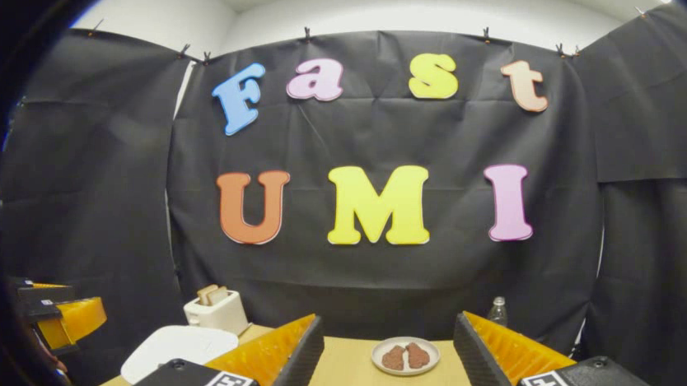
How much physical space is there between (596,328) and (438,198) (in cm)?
95.8

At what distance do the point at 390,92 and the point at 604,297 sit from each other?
1316mm

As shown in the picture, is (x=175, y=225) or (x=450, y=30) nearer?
(x=175, y=225)

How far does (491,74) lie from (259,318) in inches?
60.92

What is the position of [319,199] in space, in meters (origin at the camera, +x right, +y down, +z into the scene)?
(-0.089, 0.026, 0.969)

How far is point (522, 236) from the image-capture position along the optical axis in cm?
79.0

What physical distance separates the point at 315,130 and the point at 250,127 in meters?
0.275

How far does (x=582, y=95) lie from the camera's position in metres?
0.820

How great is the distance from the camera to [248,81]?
3.334ft

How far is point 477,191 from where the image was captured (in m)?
0.874

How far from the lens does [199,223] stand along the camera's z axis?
0.944 metres

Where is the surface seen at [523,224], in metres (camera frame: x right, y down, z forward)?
(0.647, 0.118, 0.797)

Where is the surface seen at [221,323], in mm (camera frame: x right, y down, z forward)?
(-413, 449, 689)

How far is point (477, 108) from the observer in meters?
0.937

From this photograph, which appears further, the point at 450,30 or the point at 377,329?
the point at 450,30

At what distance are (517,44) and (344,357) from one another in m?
1.761

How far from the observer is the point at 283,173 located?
984mm

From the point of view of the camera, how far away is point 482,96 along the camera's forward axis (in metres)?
0.943

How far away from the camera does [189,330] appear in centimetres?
49.2

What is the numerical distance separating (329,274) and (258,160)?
56.1 cm

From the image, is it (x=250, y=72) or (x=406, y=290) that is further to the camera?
(x=250, y=72)
